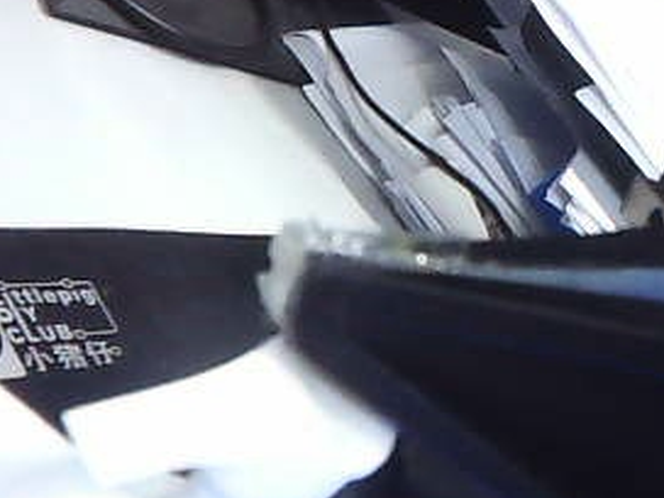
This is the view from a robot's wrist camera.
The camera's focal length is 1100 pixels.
1. Who's closer to the camera, pixel [155, 382] or pixel [628, 389]?
Pixel [628, 389]
2. How far into the scene is the tissue at [218, 435], counting from the camera?
11.8 cm
3. Is pixel [103, 101] nearer the camera than pixel [435, 150], or is it the reverse?
Pixel [103, 101]
4. Which one is less deep in the scene, pixel [511, 269] or pixel [574, 74]?
Pixel [511, 269]
5. Is pixel [516, 262] at less than 10 cm from the camera? (yes/no)
No
6. I need the actual distance from pixel [155, 382] to pixel [574, 74], not the on-screen one.
23.9 cm
7. how far pixel [511, 269] from the tissue at [218, 435]
3.7 cm
